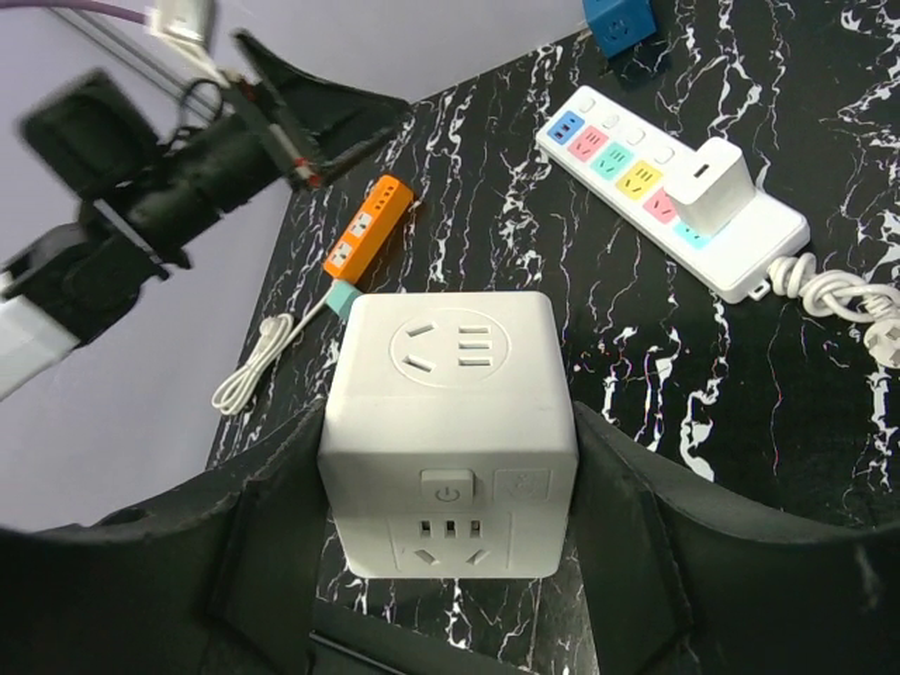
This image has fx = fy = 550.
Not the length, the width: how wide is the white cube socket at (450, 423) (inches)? about 2.2 inches
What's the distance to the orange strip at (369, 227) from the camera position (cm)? about 74.3 centimeters
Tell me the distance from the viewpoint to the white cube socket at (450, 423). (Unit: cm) about 12.3 centimeters
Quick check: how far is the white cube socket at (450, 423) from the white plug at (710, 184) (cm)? about 36.0 centimeters
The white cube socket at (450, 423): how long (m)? about 0.079 meters
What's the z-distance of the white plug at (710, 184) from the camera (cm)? about 40.0 centimeters
